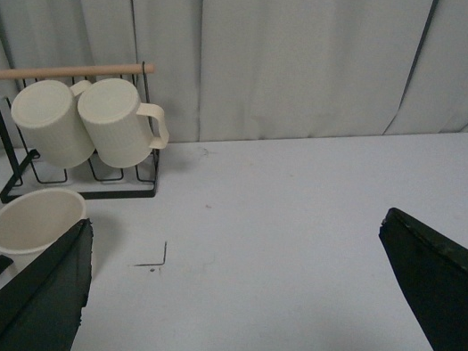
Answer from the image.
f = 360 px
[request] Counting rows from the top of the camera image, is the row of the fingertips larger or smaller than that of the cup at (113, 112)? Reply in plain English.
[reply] The row number is larger for the fingertips.
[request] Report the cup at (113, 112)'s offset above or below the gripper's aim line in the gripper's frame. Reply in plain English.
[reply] The gripper should go 10.7 cm down.
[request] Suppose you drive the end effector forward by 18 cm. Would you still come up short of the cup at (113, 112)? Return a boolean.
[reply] True
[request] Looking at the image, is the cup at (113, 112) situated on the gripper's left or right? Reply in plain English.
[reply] Left, that's it.
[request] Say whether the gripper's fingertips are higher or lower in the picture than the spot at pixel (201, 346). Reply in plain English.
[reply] In the picture, the gripper's fingertips appear higher than the spot at pixel (201, 346).
